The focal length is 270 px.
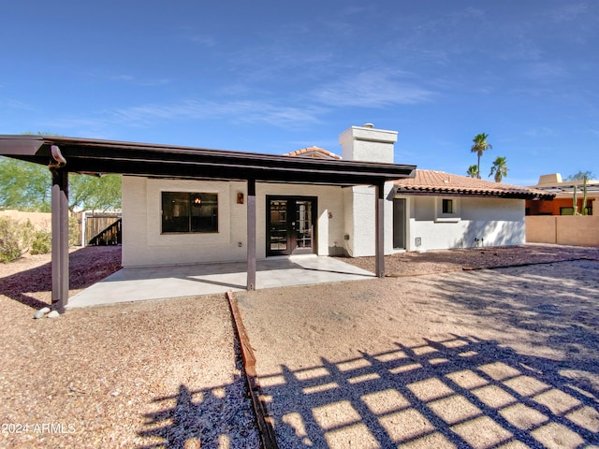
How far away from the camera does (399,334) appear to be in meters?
4.12

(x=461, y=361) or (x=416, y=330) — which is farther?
(x=416, y=330)

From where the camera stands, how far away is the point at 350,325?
4422 mm

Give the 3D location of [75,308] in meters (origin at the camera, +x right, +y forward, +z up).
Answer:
(-4.25, 5.16, -1.59)

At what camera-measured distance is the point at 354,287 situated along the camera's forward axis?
672cm

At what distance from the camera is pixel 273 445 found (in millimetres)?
2004

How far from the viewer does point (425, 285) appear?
6.92m

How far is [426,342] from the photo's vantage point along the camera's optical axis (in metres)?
3.86

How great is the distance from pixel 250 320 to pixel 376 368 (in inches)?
89.8

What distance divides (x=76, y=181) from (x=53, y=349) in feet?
77.0

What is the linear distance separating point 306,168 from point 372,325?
12.3 ft

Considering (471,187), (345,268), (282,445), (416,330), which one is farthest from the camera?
(471,187)

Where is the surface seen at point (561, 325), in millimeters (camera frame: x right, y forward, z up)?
(4279, 4453, -1646)

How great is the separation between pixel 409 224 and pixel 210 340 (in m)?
10.6

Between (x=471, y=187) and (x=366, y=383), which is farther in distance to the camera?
(x=471, y=187)

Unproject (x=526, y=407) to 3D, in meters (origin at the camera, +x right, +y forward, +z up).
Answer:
(2.09, 2.51, -1.69)

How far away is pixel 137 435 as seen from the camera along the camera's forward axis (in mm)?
2203

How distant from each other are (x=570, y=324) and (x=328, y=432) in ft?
15.7

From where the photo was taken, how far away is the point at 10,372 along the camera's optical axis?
10.2 feet

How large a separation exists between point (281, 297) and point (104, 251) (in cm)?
1082

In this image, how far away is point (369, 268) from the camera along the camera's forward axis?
8.86 meters

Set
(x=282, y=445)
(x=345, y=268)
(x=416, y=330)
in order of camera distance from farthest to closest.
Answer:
(x=345, y=268) > (x=416, y=330) > (x=282, y=445)
